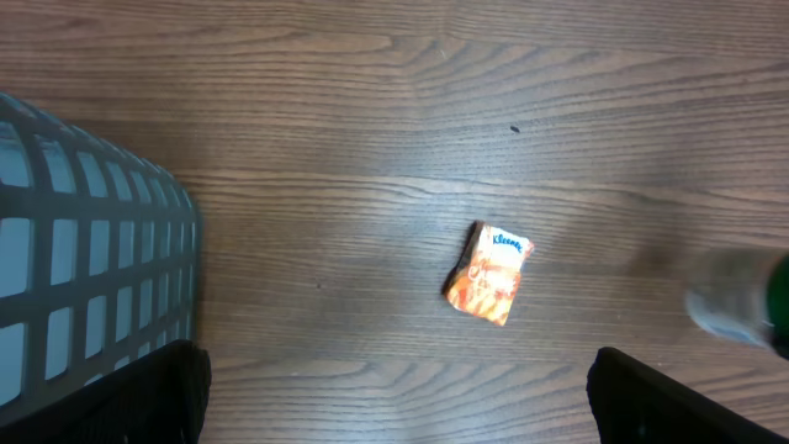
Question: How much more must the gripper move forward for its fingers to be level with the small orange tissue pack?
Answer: 7.9 inches

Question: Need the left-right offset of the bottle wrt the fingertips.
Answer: right by 9.3 inches

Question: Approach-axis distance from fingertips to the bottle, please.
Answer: 6.3 inches

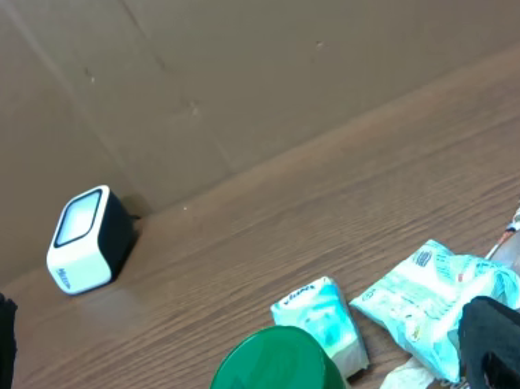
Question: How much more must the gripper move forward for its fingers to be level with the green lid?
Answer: 3.2 inches

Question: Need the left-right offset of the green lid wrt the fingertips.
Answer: right by 0.5 inches

